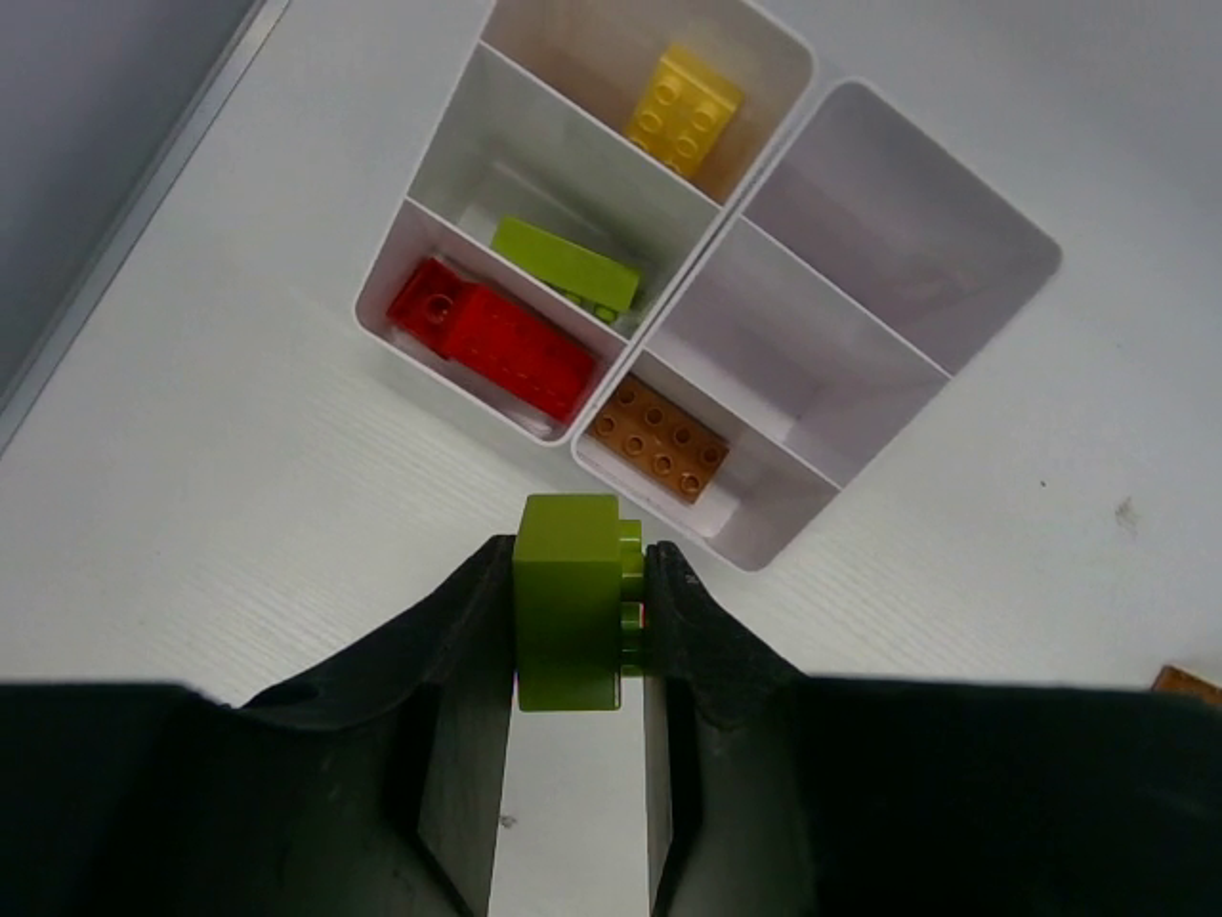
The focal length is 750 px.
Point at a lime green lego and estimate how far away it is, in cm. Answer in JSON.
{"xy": [604, 285], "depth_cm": 31.5}
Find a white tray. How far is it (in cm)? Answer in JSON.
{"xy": [863, 319], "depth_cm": 25.5}
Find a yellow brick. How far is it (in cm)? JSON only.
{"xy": [690, 104], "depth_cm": 26.1}
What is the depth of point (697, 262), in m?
0.249
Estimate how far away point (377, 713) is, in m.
0.063
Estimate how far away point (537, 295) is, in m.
0.277
